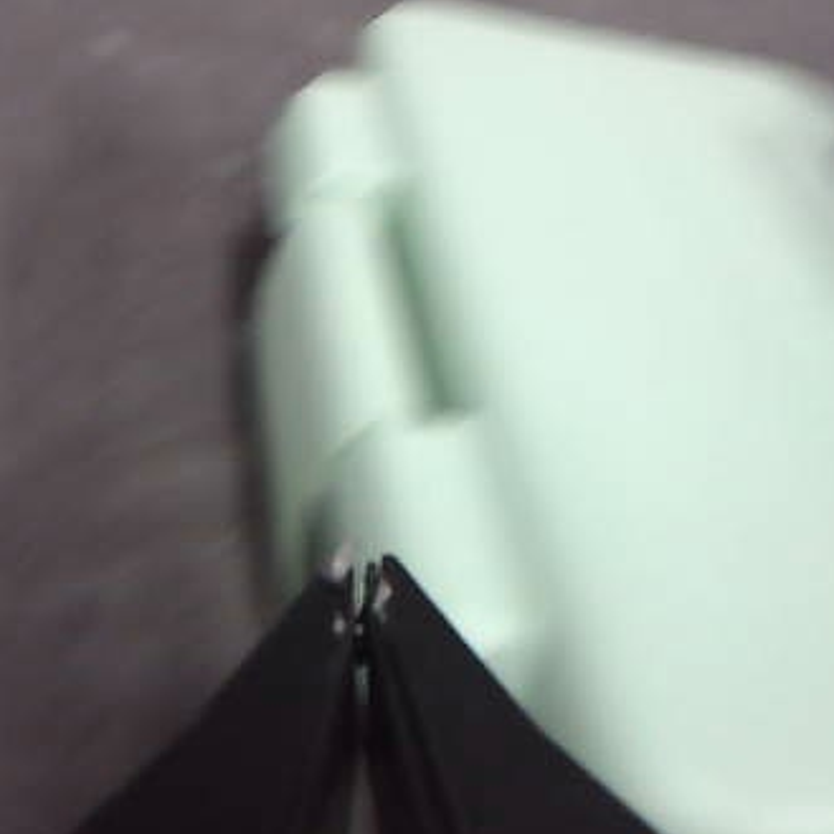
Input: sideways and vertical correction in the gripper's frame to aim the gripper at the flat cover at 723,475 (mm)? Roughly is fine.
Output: 68 millimetres right, 33 millimetres down.
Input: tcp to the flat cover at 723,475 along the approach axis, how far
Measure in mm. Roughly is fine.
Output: 89 millimetres.
